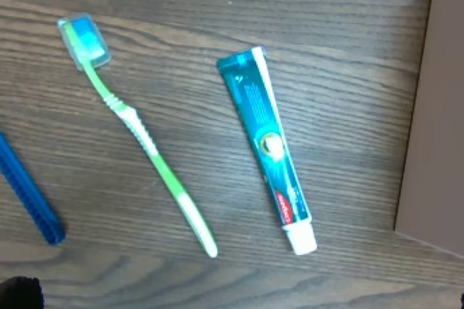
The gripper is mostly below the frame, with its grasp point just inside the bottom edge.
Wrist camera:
By how much should the gripper move forward to bring its tips level with the toothpaste at (267, 147)? [millimeters] Use a full sentence.
Answer:
The remaining forward travel before the fingers are even with the toothpaste at (267, 147) is 194 mm.
What lateral offset separates the toothpaste at (267, 147) from the gripper's fingertips? [millimeters] Use a full sentence.
Answer:
The lateral shift required before the jaws line up with the toothpaste at (267, 147) is 14 mm to the right.
